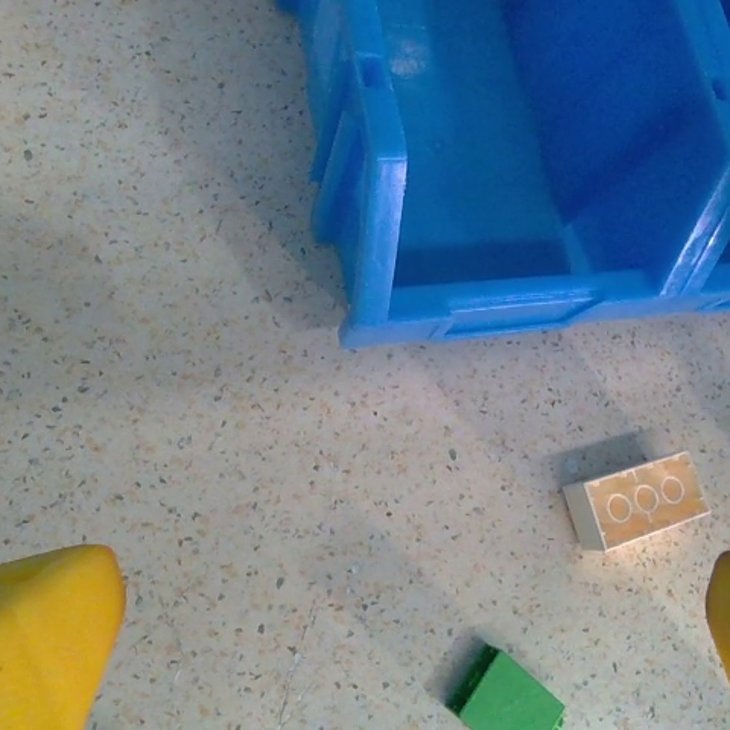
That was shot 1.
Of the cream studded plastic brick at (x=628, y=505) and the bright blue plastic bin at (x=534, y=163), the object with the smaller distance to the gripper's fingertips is the cream studded plastic brick.
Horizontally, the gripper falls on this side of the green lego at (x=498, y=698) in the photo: left
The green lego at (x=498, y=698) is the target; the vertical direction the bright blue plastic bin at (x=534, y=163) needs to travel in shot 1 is down.
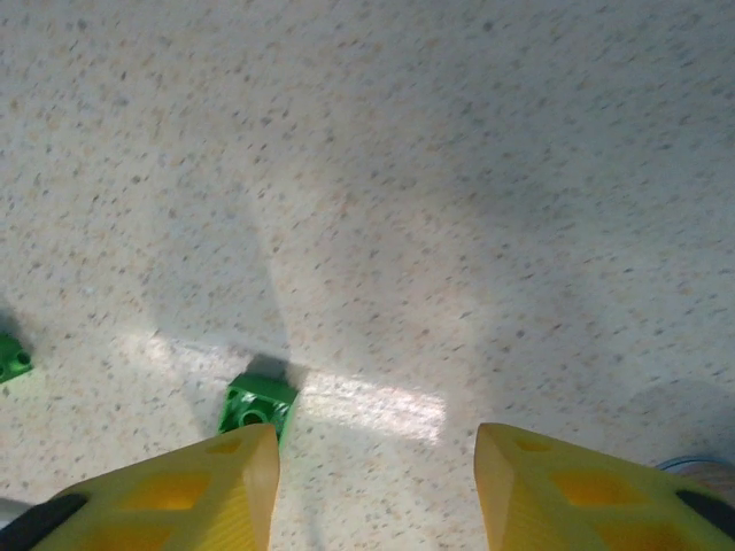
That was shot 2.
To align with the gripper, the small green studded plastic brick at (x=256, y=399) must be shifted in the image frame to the right.
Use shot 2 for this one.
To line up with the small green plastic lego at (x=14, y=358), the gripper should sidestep left.
